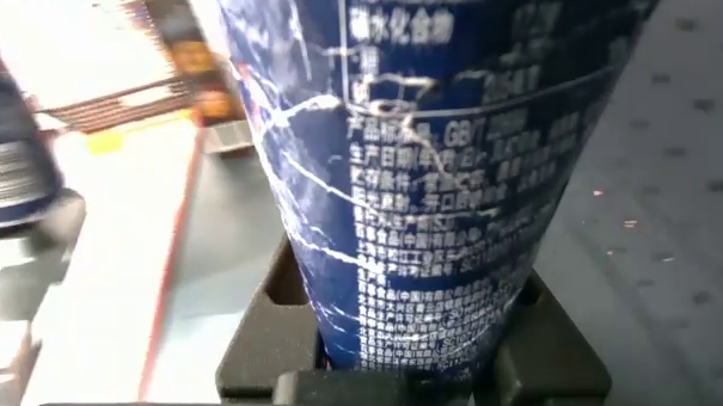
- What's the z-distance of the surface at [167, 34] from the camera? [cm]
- 27.9 centimetres
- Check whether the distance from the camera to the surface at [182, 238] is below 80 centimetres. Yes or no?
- yes
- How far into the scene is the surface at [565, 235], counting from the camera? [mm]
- 273 millimetres
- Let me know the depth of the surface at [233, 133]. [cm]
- 34.4 centimetres
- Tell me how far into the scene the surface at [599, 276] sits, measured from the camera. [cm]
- 24.5 centimetres
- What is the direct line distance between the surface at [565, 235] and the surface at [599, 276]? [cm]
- 3.7 centimetres
